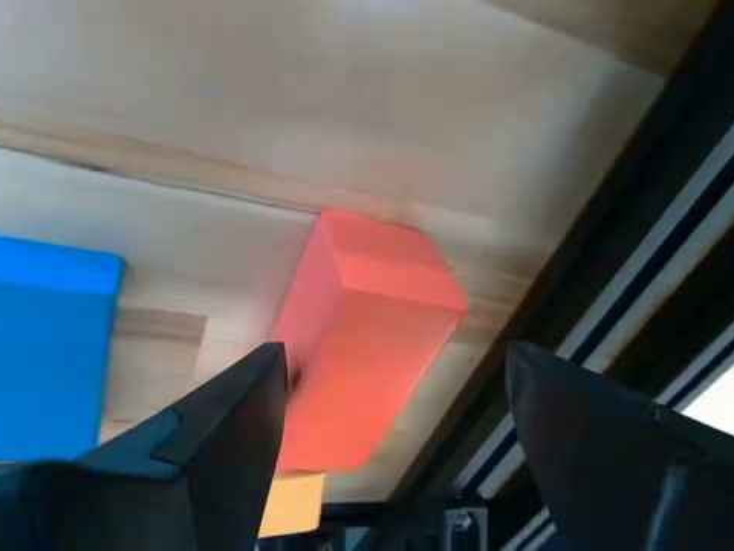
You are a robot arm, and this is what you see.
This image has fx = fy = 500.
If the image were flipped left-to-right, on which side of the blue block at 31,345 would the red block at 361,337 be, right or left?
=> Left.
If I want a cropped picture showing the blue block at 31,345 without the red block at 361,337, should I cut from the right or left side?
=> Right.
